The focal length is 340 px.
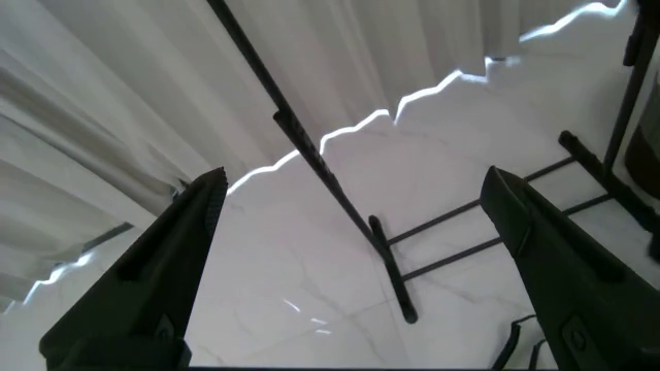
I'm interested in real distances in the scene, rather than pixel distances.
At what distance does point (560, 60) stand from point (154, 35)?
5.070 feet

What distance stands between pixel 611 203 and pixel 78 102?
5.830 ft

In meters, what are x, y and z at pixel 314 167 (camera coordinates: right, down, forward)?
(-0.029, -0.041, 0.725)

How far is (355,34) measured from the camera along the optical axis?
1.266 m

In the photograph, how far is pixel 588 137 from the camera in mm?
1129

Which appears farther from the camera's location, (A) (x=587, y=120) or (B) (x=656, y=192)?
(A) (x=587, y=120)

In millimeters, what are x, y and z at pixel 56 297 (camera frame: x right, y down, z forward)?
(-1457, 595, 1788)

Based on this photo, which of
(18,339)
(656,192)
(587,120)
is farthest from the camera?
(18,339)

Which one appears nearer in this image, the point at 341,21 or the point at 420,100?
the point at 341,21

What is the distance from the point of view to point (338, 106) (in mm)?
1515

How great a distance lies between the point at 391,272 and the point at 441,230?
230mm

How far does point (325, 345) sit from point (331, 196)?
1.928 ft

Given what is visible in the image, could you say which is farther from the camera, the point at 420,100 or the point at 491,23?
the point at 420,100

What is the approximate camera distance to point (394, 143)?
57.43 inches

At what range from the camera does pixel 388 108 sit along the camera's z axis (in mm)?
1511

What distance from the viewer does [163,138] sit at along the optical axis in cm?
137.1

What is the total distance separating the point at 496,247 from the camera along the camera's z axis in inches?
41.21

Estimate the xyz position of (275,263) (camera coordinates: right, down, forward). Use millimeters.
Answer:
(-207, 308, 1353)

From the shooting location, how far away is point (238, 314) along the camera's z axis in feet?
4.212

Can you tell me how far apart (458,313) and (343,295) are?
37.4 centimetres

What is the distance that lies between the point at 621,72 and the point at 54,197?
240.4 cm

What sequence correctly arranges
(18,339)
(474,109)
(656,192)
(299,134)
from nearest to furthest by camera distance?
(299,134)
(656,192)
(474,109)
(18,339)

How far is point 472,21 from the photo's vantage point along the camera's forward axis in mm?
1292
